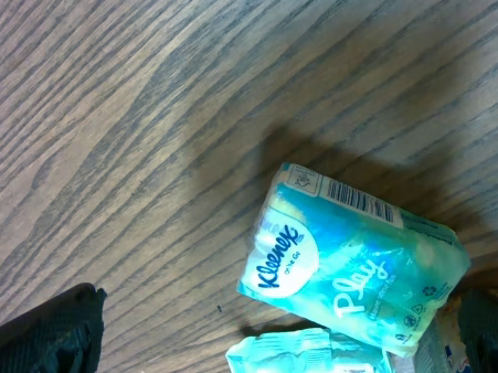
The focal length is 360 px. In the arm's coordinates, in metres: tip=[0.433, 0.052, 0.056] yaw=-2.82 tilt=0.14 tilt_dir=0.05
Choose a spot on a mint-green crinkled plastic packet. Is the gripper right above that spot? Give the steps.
Mint-green crinkled plastic packet: pixel (355, 264)
Spot straight below the gripper: (302, 235)
Error right in the image ≈ 0.019 m
Error up in the image ≈ -0.009 m
Image right, in the arm's axes = (cos(yaw), sin(yaw)) = (cos(-2.82), sin(-2.82)) = (-0.949, -0.316)
Image up, in the arm's axes = (-sin(yaw), cos(yaw)) = (0.316, -0.949)
Move = error right * image right + error up * image up = 0.019 * (-0.949, -0.316) + (-0.009) * (0.316, -0.949) = (-0.021, 0.003) m
Goal = tip + move = (0.433, 0.052) + (-0.021, 0.003) = (0.412, 0.055) m
Length of the move = sqrt((-0.021)^2 + 0.003^2) = 0.021 m
Lined up (within 0.02 m)? 0.021 >= 0.02, so no
